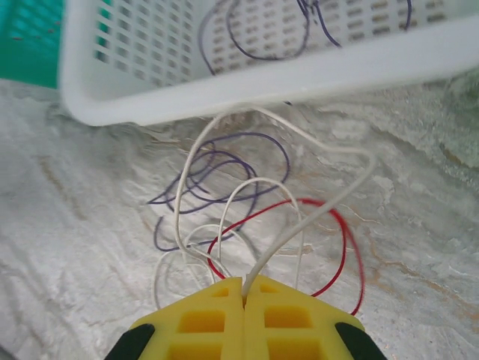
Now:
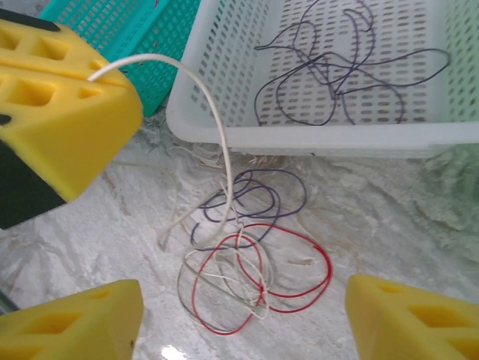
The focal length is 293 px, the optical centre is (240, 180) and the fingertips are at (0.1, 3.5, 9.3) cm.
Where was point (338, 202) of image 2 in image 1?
[333, 162]
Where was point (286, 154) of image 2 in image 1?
[252, 108]
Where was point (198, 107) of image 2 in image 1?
[111, 68]
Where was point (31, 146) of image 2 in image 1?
out of view
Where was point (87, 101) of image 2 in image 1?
out of view
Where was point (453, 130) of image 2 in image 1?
out of view
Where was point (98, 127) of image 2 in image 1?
out of view
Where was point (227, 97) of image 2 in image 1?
[159, 44]
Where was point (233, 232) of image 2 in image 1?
[204, 224]
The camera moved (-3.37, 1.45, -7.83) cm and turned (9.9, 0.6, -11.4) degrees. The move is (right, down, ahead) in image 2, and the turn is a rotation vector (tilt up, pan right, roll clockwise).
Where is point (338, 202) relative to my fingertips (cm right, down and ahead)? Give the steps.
Match in image 1: (333, 162)
Lens distortion: small
Corrected for the turn = (333, 162) rotated by (-9.9, -0.6, 11.4) degrees = (327, 231)
Shift in y = 231 - 202 = 29 px
Pixels from centre = 231 - 180 = 51 px
Depth = (focal length * move down - pixels from centre * move ahead) / shift = (293 * 1.45 - 51 * (-7.83)) / 29 = (424.85 - (-399.33)) / 29 = 824.18 / 29 = 28.4 cm
Right of the camera = (x - centre x) * depth / focal length = (338 - 240) * 28.4 / 293 = 9.5 cm
Down from the camera = (y - centre y) * depth / focal length = (202 - 180) * 28.4 / 293 = 2.1 cm
Offset = (right, down, depth) - fingertips = (9.5, 2.1, 28.4) - (0.1, 3.5, 9.3) = (9.4, -1.4, 19.1) cm
If I closed now, would that point be between the fingertips? no
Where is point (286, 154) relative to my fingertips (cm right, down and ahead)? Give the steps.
Match in image 1: (252, 108)
Lens distortion: small
Corrected for the turn = (252, 108) rotated by (-9.9, -0.6, 11.4) degrees = (257, 163)
Shift in x = 257 - 286 = -29 px
Pixels from centre = 257 - 240 = 17 px
Depth = (focal length * move right - pixels from centre * move ahead) / shift = (293 * (-3.37) - 17 * (-7.83)) / (-29) = (-987.41 - (-133.11)) / (-29) = -854.3 / (-29) = 29.5 cm
Right of the camera = (x - centre x) * depth / focal length = (286 - 240) * 29.5 / 293 = 4.6 cm
Down from the camera = (y - centre y) * depth / focal length = (154 - 180) * 29.5 / 293 = -2.6 cm
Offset = (right, down, depth) - fingertips = (4.6, -2.6, 29.5) - (0.1, 3.5, 9.3) = (4.5, -6.1, 20.2) cm
If I closed now, would that point be between the fingertips? no
